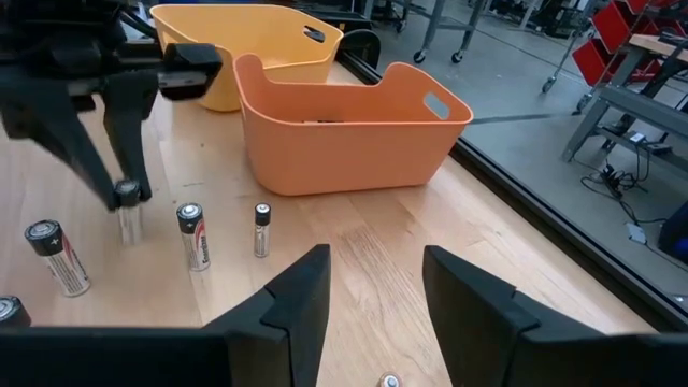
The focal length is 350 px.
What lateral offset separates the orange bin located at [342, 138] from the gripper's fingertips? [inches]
Left by 0.6 inches.
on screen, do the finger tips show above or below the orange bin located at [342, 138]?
Below.
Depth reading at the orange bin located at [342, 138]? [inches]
10.3 inches.
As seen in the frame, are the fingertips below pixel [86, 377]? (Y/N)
N.
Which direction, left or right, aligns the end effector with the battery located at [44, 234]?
Left.
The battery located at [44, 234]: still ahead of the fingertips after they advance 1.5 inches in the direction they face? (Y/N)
Y.
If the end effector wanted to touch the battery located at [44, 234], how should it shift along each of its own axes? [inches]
Left by 6.3 inches, down by 0.9 inches, forward by 2.3 inches.
